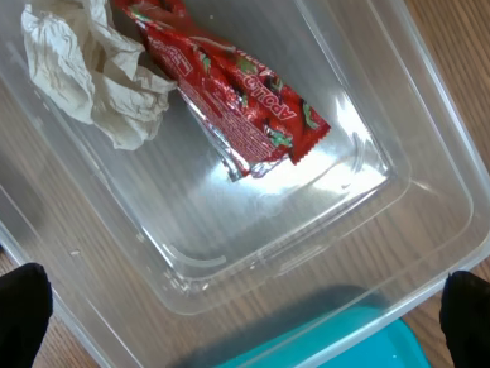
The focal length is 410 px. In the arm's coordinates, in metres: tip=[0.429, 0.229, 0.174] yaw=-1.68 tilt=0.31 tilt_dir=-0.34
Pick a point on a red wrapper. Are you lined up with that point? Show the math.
Red wrapper: at (264, 127)
Going straight down, the gripper lands at: (228, 158)
Offset right in the picture ≈ 0.019 m
Offset up in the picture ≈ 0.021 m
Picture right, in the arm's axes = (cos(yaw), sin(yaw)) = (cos(-1.68), sin(-1.68)) = (-0.109, -0.994)
Picture up, in the arm's axes = (-sin(yaw), cos(yaw)) = (0.994, -0.109)
Move = offset right × picture right + offset up × picture up = 0.019 × (-0.109, -0.994) + 0.021 × (0.994, -0.109) = (0.019, -0.021) m
Target = tip + move = (0.429, 0.229) + (0.019, -0.021) = (0.448, 0.208) m
Length of the move = √(0.019² + (-0.021)²) = 0.028 m
Lined up (within 0.02 m)? 0.028 ≥ 0.02, so no
